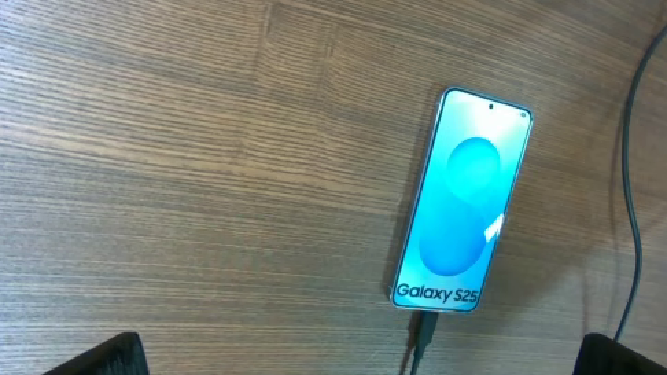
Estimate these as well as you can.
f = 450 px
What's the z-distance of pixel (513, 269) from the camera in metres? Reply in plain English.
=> Relative to the camera, pixel (513, 269) sits at a depth of 0.320 meters.
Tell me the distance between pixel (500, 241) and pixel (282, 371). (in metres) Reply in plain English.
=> Pixel (500, 241) and pixel (282, 371) are 0.174 meters apart.
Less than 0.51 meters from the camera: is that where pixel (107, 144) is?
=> yes
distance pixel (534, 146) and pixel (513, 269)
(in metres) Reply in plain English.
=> distance from pixel (534, 146) to pixel (513, 269) is roughly 0.092 meters
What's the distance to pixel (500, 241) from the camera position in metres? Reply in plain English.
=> Measured from the camera, pixel (500, 241) is 0.311 meters away.
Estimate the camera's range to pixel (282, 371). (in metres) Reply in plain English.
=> The estimated depth of pixel (282, 371) from the camera is 0.283 meters.
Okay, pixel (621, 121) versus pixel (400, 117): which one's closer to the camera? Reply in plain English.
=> Looking at pixel (621, 121) and pixel (400, 117), the camera sits closer to pixel (400, 117).
